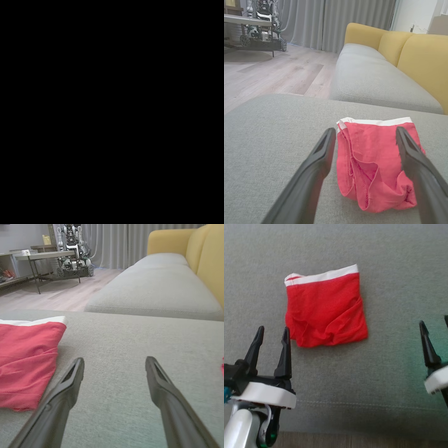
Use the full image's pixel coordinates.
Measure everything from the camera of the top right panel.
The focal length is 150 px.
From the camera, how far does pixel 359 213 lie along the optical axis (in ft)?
0.63

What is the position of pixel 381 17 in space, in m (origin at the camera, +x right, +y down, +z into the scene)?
(0.991, -2.086, 3.262)

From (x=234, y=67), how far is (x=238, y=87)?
0.57m

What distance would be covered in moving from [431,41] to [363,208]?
48.54 inches

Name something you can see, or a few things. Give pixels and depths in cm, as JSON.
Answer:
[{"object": "table", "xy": [229, 19], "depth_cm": 174.4}, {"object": "garment", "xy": [372, 163], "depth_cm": 19.1}]

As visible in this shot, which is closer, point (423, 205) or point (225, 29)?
point (423, 205)

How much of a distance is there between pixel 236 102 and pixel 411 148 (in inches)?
51.14

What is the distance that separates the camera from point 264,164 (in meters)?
0.25

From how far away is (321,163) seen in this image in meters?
0.08

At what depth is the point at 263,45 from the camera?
8.533 feet

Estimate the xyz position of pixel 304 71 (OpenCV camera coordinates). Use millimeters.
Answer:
(-384, -499, 2013)

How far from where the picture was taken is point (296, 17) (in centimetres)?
347.8

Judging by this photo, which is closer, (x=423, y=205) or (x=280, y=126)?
(x=423, y=205)

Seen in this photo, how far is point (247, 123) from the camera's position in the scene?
13.95 inches

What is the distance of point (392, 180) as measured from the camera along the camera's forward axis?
0.20 meters

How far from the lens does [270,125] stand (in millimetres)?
346

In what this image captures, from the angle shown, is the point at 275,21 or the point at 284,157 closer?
the point at 284,157
